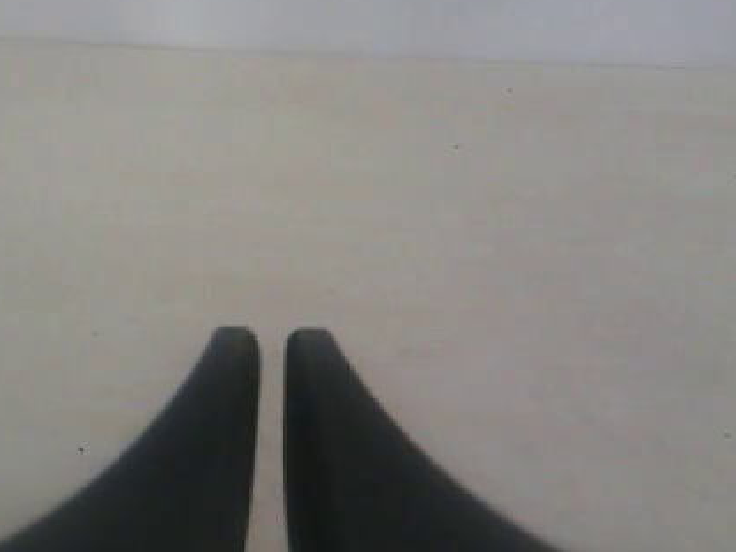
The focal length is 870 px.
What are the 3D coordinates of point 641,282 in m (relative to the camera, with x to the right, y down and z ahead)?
(0.133, 0.002, 0.445)

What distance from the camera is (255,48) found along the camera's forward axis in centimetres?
65.1

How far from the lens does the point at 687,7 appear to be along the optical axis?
62.3 centimetres

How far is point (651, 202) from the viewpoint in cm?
50.6

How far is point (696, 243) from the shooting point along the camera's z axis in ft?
1.56

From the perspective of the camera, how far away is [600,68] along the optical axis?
0.65 metres

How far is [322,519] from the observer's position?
0.07 meters

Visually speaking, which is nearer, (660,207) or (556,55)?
(660,207)

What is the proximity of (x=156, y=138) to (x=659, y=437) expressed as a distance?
1.110 ft

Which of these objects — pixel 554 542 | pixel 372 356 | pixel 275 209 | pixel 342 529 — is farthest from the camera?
pixel 275 209

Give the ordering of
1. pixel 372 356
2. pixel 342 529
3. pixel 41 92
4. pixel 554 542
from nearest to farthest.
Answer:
1. pixel 342 529
2. pixel 554 542
3. pixel 372 356
4. pixel 41 92

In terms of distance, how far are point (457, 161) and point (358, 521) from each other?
1.555ft

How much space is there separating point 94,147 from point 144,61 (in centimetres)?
13.5

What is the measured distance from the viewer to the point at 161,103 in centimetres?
58.2

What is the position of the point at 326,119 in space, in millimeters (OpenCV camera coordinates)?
(-27, -104, 572)

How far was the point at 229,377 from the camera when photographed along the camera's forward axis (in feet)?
0.32

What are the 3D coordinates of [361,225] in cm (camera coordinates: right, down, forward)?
(-0.3, -2.7, 47.4)

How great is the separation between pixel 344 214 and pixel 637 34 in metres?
0.29

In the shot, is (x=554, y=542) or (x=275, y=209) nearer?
(x=554, y=542)

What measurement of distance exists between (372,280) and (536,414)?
0.352ft

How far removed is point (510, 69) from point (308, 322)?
324 millimetres

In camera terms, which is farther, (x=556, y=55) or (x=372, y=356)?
(x=556, y=55)

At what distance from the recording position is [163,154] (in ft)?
1.72
